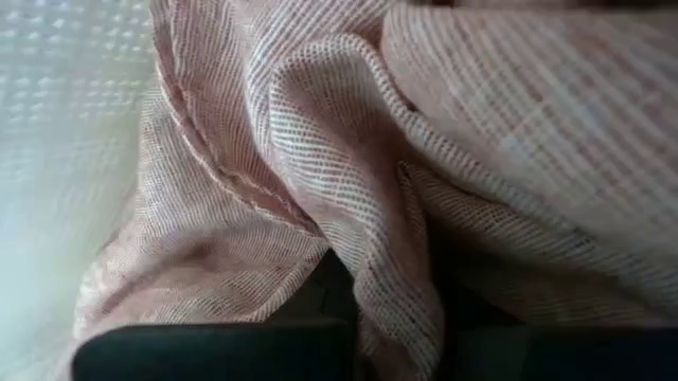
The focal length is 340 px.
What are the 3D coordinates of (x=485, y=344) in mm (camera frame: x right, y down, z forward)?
(20, 20, 46)

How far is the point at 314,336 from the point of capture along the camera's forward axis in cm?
3.5

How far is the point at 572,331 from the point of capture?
36 millimetres

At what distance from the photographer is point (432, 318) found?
64mm

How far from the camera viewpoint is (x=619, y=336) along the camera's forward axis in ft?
0.12

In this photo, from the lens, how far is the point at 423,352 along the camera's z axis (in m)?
0.07

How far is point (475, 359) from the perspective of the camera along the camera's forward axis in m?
0.05

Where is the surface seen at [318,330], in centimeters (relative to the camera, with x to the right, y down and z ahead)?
(-0.2, 1.4, 3.5)

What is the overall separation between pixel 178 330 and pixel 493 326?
0.05 m

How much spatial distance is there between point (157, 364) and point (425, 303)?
4.7 centimetres

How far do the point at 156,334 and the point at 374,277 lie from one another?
0.04m

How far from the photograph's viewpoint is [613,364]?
36mm

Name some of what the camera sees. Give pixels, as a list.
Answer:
- pink woven cloth (360, 212)

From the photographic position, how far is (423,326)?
6.5cm
